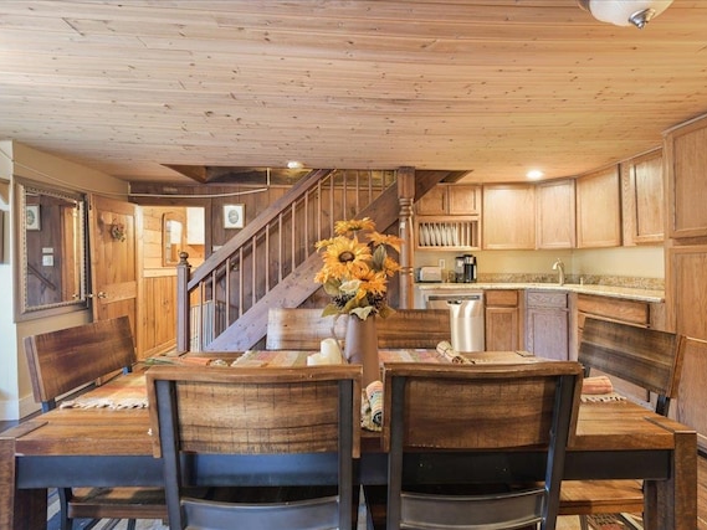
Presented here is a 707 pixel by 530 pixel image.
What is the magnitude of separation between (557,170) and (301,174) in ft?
9.30

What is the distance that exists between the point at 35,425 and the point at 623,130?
367 centimetres

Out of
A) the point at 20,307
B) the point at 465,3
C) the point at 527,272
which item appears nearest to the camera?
the point at 465,3

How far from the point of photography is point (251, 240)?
409cm

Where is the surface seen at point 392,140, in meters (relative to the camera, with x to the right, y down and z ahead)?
(0.30, -0.95, 3.16)

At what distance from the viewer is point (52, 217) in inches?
146

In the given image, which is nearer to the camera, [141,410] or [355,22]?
[141,410]

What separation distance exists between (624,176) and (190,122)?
3.84 m

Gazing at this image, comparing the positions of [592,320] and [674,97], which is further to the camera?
[674,97]

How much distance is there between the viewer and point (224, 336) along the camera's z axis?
3.85 m

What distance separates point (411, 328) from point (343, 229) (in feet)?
2.90

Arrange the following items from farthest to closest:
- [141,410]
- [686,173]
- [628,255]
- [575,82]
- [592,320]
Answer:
[628,255] > [686,173] > [575,82] > [592,320] > [141,410]

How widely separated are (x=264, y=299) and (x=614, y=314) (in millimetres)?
3102

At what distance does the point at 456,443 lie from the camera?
2.97 feet

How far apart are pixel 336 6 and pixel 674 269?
110 inches

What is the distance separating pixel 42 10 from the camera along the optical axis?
60.3 inches

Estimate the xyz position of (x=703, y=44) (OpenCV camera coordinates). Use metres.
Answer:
(1.51, -0.95, 1.76)

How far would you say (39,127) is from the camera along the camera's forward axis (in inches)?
113

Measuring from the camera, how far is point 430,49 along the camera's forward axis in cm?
180

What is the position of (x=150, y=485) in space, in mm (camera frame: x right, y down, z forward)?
(-501, 547, 1024)

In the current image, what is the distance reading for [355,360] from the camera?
1443 mm

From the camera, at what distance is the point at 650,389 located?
143cm

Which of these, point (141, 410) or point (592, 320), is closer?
point (141, 410)
